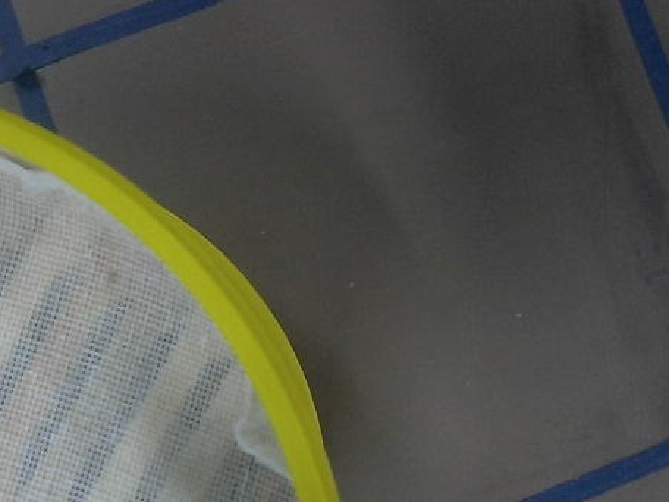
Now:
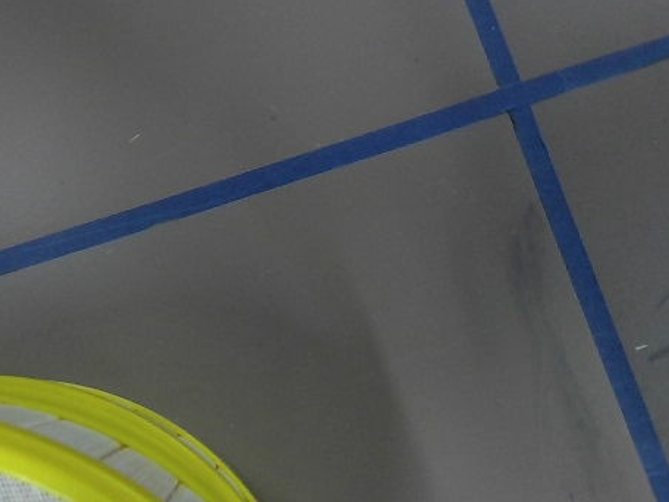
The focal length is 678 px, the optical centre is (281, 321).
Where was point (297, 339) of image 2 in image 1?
[370, 111]
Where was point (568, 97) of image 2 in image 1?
out of view
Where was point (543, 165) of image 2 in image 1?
out of view
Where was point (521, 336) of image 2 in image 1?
[589, 103]
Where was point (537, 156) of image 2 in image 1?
out of view
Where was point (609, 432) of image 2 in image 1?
out of view
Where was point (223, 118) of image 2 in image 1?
out of view
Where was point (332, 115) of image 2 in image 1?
out of view
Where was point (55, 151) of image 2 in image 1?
out of view
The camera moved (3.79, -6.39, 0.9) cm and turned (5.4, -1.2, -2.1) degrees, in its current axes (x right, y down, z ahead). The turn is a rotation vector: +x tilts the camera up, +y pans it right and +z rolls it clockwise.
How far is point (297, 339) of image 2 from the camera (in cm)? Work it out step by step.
Same point in image 1: (370, 111)
Lens distortion: small
Without the rotation = (370, 111) rotated by (-5.4, 1.2, 2.1) degrees = (389, 182)
Shift in y = 182 - 339 = -157 px
Pixels from centre = 182 - 321 = -139 px
Depth = (focal length · move down - pixels from centre · move ahead) / shift = (678 · (-6.39) - (-139) · 0.9) / (-157) = (-4332.42 - (-125.1)) / (-157) = -4207.32 / (-157) = 26.8 cm
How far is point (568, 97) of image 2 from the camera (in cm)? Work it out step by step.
Same point in image 1: out of view, so can't triangulate
Estimated depth ≈ 28.2 cm
